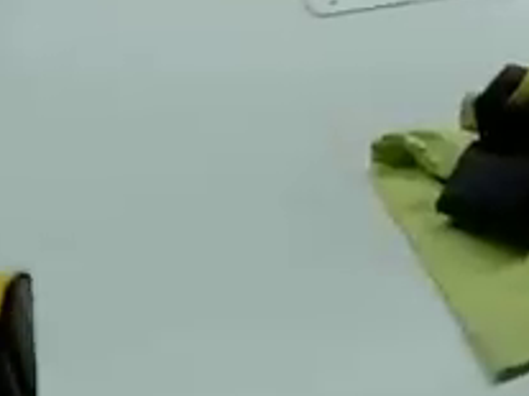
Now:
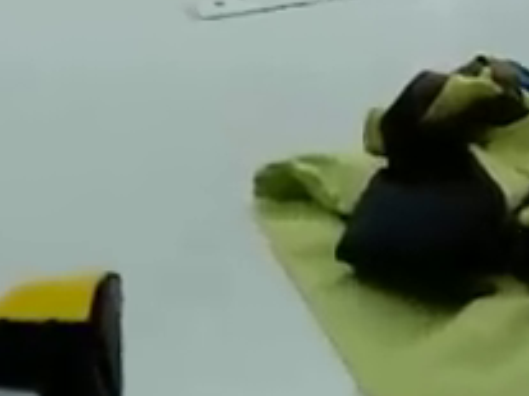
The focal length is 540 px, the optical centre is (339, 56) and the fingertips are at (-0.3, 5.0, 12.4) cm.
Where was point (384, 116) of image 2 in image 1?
[477, 100]
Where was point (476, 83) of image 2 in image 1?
out of view
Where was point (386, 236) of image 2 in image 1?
[476, 194]
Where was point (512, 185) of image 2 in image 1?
out of view
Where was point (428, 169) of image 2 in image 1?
[510, 143]
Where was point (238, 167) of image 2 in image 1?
[353, 142]
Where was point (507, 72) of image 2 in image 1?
out of view
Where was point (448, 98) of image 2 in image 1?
[527, 87]
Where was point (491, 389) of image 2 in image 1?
out of view
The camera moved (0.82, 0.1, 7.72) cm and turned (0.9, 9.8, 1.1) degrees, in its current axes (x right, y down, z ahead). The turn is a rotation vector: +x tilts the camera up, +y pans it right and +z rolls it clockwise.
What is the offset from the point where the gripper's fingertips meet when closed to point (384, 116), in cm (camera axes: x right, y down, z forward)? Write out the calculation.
Same point in image 1: (477, 100)
Lens distortion: too large to triangulate
Estimated depth: about 30.3 cm
Right of the camera = (x - centre x) * depth / focal length = (384 - 339) * 30.3 / 540 = 2.5 cm
Down from the camera = (y - centre y) * depth / focal length = (116 - 56) * 30.3 / 540 = 3.4 cm
From the fingertips = (right, down, depth) - fingertips = (2.5, 3.4, 30.3) - (-0.3, 5.0, 12.4) = (2.8, -1.6, 17.9) cm
Between the fingers? no
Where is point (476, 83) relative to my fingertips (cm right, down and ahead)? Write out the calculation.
Same point in image 1: out of view, so can't triangulate
Estimated depth: about 30.0 cm
Right of the camera: about 7.8 cm
Down from the camera: about 1.5 cm
From the fingertips = (right, down, depth) - fingertips = (7.8, 1.5, 30.0) - (-0.3, 5.0, 12.4) = (8.1, -3.5, 17.6) cm
Between the fingers? no
